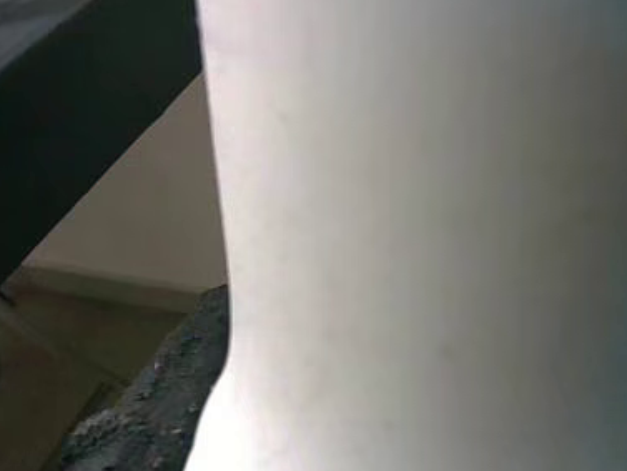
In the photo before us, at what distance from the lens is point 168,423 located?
0.069m

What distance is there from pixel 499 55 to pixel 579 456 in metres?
0.033

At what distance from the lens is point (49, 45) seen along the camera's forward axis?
44.5 centimetres

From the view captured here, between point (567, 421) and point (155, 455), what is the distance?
0.039m

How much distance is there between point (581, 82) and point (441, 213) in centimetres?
1.5

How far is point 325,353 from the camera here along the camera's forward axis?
61mm

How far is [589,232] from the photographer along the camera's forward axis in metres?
0.052

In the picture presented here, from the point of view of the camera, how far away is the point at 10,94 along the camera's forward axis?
41.7cm

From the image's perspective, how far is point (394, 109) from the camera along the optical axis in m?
0.053

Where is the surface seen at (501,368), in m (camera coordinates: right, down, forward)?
(0.016, 0.011, 0.055)

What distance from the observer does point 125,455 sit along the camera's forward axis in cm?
6.5

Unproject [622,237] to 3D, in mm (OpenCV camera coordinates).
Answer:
(25, 0, 52)

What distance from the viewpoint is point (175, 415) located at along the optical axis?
70mm

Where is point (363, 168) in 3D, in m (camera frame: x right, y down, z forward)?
(0.004, -0.005, 0.056)

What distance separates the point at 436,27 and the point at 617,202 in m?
0.020

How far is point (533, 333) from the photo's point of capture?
0.178 ft
